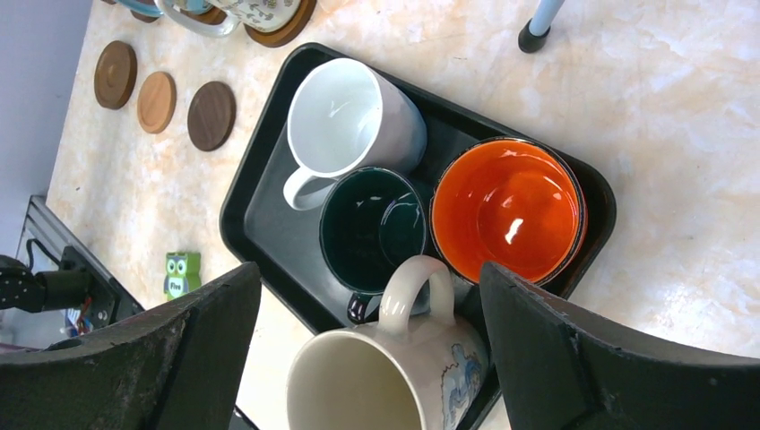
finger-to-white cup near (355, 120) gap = 0.219 m.
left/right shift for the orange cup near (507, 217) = Right 0.102 m.
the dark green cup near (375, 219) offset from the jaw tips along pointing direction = 0.134 m.
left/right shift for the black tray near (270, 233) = Left 0.119 m.
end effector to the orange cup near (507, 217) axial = 0.111 m.
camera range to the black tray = 0.434 m.
